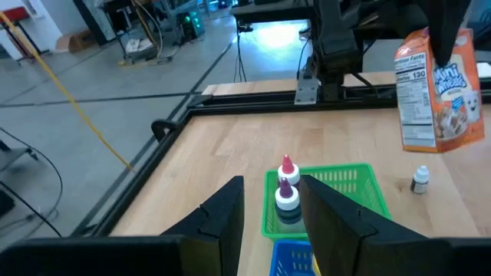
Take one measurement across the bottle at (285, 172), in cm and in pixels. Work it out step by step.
Actual span ≈ 2.5 cm
Opposite edges: (278, 172), (298, 172)
Apparent span = 298 − 278 = 20 px
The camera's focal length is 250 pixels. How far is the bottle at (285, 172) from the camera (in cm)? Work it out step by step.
Depth = focal length × actual span / apparent span = 250 × 2.5 / 20 = 31.2 cm
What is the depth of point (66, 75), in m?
4.41
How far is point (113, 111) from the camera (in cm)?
282.6
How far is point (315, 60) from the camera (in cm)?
51.8
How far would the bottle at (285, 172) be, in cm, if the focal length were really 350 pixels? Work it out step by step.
Depth = focal length × actual span / apparent span = 350 × 2.5 / 20 = 43.8 cm
